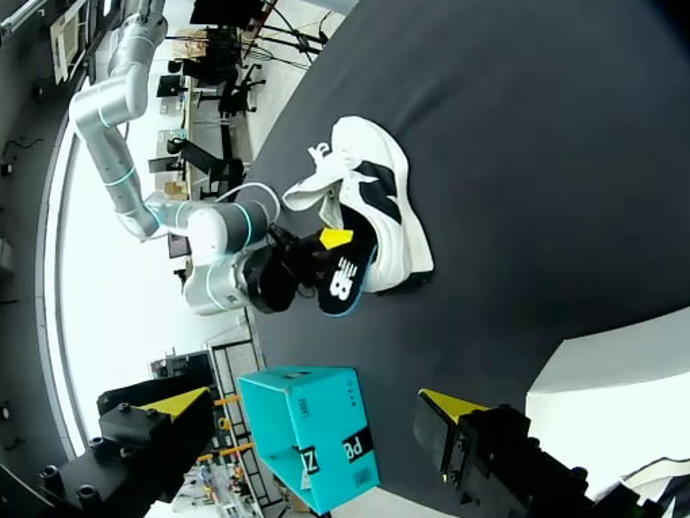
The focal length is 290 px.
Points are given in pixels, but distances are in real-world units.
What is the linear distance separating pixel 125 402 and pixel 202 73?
10.640 feet

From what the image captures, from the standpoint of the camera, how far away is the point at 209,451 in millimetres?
2065

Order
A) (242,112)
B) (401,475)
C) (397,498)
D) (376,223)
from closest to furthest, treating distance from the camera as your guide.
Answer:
(376,223) → (401,475) → (397,498) → (242,112)

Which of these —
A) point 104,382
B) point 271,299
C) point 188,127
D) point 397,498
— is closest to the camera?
point 271,299

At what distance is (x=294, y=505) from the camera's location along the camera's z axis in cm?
232.8

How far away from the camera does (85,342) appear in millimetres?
2034

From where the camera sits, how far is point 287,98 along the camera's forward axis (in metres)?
2.342

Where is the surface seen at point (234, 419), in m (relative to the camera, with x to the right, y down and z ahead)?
(-1.279, 1.896, 2.807)

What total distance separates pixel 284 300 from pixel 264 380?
29.5cm

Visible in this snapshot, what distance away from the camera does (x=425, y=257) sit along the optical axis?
377mm

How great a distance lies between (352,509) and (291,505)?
3.138ft

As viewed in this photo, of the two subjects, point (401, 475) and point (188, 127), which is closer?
point (401, 475)

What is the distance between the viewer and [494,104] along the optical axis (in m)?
0.277

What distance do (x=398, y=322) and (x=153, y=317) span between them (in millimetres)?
3101

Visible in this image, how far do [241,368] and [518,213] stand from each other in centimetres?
341.2

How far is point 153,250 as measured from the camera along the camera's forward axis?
2.796 metres

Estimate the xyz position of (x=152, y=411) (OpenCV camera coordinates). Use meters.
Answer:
(-0.057, 0.045, 0.062)

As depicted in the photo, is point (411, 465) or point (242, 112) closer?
point (411, 465)

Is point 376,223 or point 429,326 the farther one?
point 429,326

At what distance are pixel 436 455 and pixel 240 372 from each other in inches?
136.34

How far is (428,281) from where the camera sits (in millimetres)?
393

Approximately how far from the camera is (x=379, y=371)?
1.591 feet

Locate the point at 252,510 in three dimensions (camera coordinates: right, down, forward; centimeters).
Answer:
(-97.8, 284.4, 217.2)
